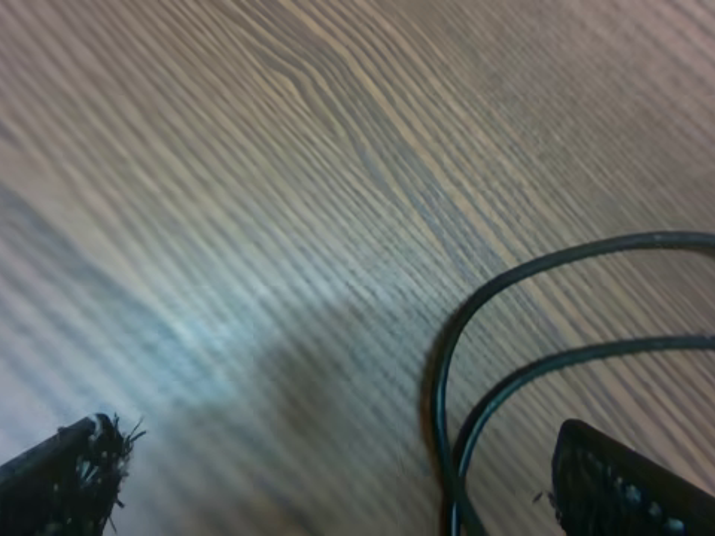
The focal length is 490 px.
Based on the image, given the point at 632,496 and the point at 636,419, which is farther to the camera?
the point at 636,419

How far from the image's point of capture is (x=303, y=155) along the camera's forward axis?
163mm

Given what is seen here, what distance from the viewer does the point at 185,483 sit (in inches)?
5.42

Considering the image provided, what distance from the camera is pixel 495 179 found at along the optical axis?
169 millimetres

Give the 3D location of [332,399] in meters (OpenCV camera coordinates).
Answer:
(-0.008, 0.040, 0.148)

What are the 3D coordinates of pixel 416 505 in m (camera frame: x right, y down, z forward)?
(0.017, 0.071, 0.144)

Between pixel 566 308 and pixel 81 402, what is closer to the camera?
pixel 81 402

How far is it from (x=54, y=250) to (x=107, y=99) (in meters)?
0.054

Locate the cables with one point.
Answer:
(453,465)

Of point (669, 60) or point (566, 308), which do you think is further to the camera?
point (669, 60)

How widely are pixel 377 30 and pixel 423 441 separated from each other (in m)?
0.143

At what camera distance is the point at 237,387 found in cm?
14.5

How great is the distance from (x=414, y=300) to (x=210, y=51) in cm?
11.1

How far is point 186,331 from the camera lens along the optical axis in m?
0.146

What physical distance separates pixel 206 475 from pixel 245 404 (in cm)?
2.3

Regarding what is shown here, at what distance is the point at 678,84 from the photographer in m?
0.187

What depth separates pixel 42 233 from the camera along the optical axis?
14.7cm

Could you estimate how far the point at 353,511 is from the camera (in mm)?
142
